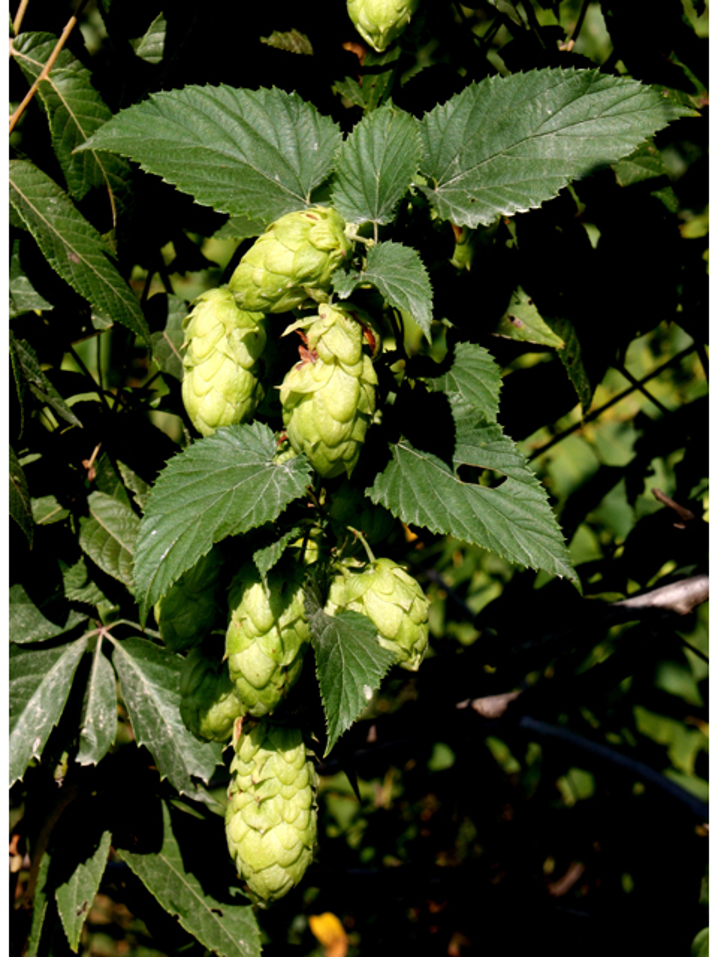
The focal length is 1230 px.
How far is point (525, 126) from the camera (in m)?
0.276
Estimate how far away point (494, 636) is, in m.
0.402
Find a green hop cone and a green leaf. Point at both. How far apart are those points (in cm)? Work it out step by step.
Green hop cone: at (271, 809), depth ≈ 28.5 cm
Green leaf: at (531, 138), depth ≈ 27.5 cm
Offset in the image plane ≈ 16.4 cm
Depth offset = 28.5 − 27.5 = 1.0 cm
Distance = √(offset in the image plane² + depth offset²) = √(16.4² + 1.0²) = 16.4 cm
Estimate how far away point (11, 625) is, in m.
0.324
